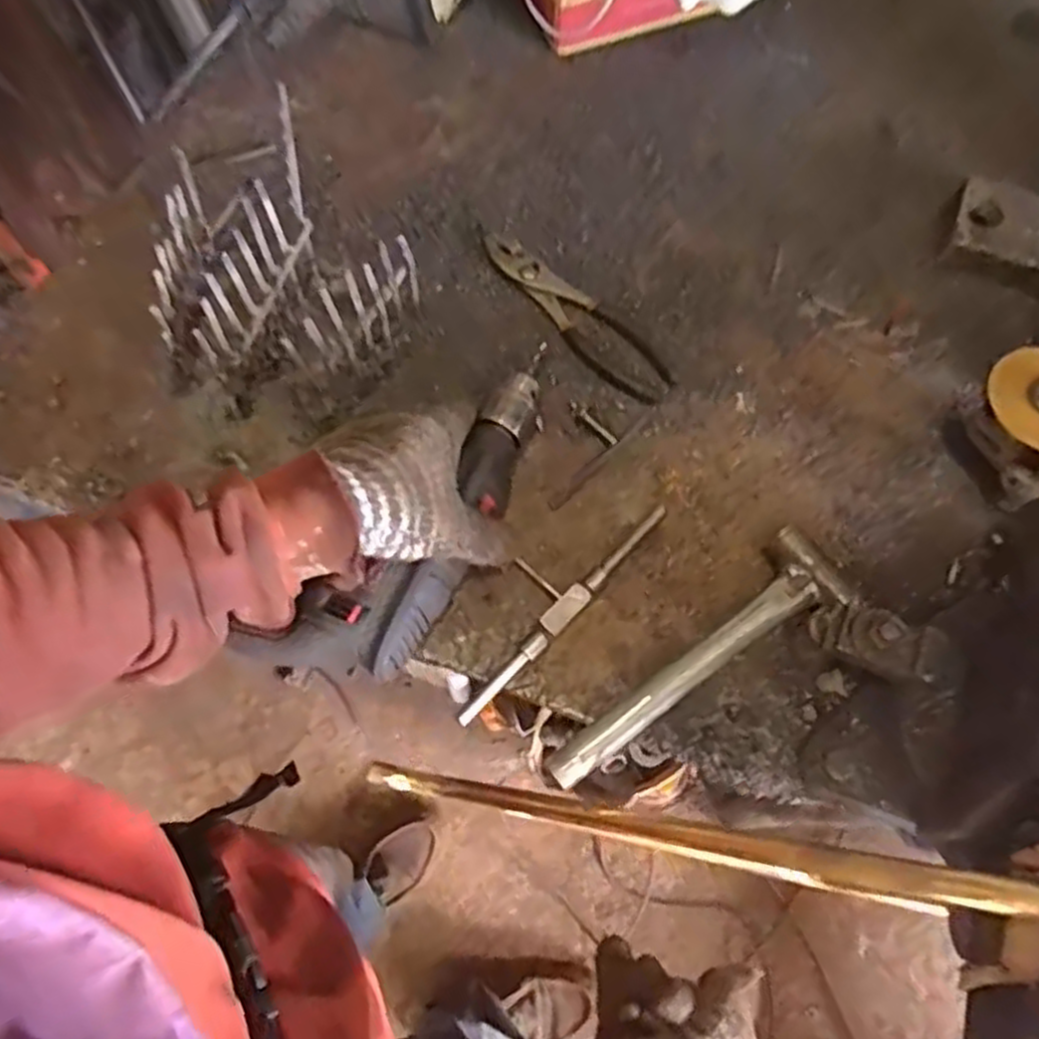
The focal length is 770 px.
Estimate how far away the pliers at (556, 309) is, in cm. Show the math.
Edge pixels: (483, 235), (672, 388)
Actual size across the view ≈ 20.1 cm
Size in the image = √((672 - 483)² + (388 - 235)²) = 243 px
Depth = focal length · actual size / size in the image = 770 · 20.1 / 243 = 63.7 cm
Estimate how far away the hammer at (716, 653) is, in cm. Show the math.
Edge pixels: (544, 765), (838, 572)
Actual size across the view ≈ 24.1 cm
Size in the image = √((838 - 544)² + (765 - 572)²) = 352 px
Depth = focal length · actual size / size in the image = 770 · 24.1 / 352 = 52.7 cm
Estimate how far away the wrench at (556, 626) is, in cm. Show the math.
Edge pixels: (663, 506), (458, 723)
Actual size across the view ≈ 21.3 cm
Size in the image = √((663 - 458)² + (723 - 506)²) = 299 px
Depth = focal length · actual size / size in the image = 770 · 21.3 / 299 = 54.9 cm
